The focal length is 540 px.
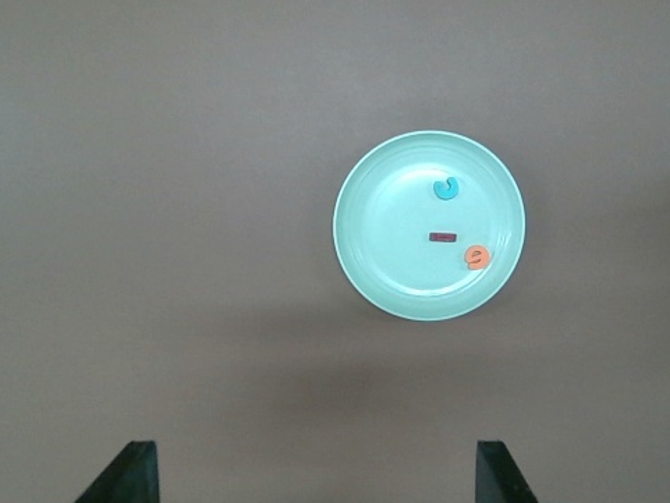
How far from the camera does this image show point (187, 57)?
57.4cm

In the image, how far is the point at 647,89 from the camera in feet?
1.787

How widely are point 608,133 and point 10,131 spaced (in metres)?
0.643

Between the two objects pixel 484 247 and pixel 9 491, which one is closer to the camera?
pixel 484 247

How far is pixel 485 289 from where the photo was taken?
0.563 m

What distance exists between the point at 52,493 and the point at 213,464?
0.201 meters

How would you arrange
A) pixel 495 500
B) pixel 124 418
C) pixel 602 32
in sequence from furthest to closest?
pixel 124 418, pixel 602 32, pixel 495 500

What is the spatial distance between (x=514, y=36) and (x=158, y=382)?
1.776 feet

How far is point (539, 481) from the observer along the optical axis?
1.982ft

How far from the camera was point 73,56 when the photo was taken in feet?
1.912

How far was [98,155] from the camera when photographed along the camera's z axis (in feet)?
1.950

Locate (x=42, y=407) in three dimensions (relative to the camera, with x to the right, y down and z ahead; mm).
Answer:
(-340, 182, 636)

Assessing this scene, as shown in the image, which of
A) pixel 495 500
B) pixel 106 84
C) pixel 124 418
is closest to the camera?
pixel 495 500

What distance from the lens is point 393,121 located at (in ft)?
1.863

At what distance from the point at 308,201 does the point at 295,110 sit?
97 mm

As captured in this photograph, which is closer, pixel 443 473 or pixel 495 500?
pixel 495 500

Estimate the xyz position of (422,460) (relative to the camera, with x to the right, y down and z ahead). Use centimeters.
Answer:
(10.0, 23.8, 61.1)

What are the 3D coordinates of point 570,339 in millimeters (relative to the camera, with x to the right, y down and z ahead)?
(258, 96, 582)

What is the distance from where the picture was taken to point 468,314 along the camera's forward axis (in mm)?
587

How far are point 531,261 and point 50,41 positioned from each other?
56.8cm

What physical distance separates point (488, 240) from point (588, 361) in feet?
0.584

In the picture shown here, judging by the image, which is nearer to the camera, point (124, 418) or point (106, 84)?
point (106, 84)

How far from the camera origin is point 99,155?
59.4 centimetres
